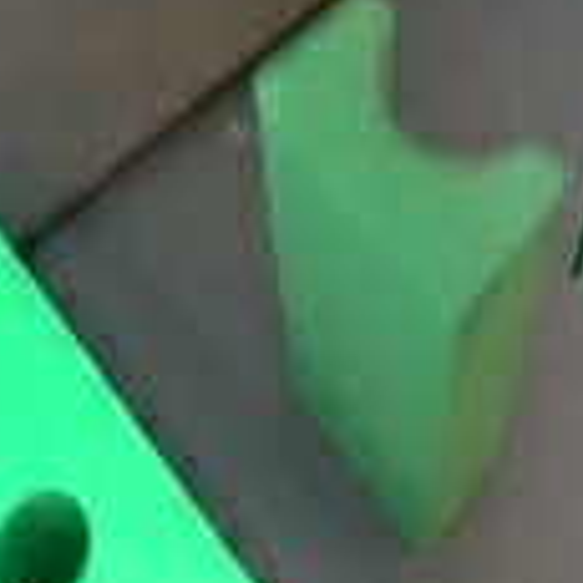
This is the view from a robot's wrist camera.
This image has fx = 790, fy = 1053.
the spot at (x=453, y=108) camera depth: 0.292 m
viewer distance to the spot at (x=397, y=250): 0.150 m
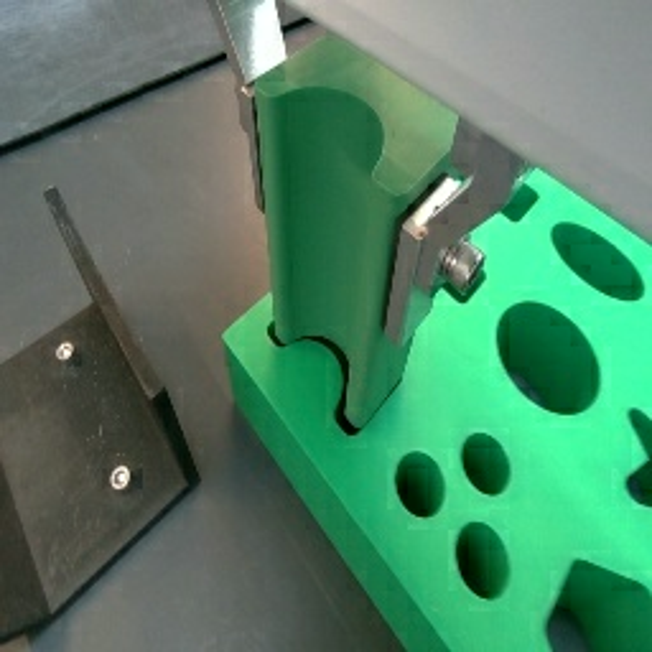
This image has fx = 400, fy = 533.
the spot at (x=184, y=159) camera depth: 0.341 m
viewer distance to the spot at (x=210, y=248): 0.295 m
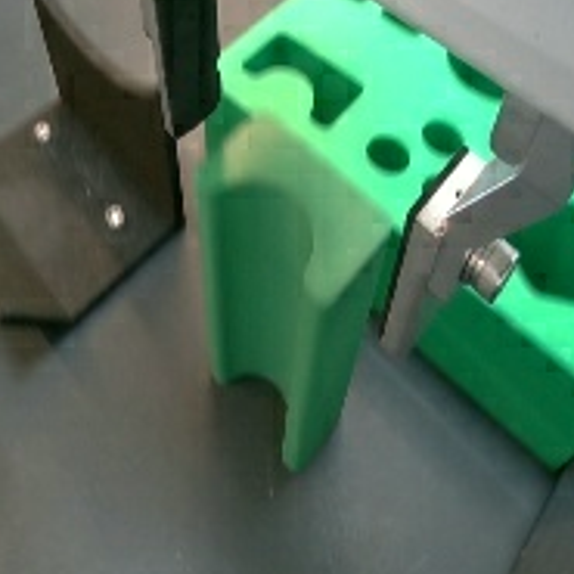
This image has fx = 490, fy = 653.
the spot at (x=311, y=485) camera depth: 0.217 m
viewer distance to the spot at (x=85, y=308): 0.245 m
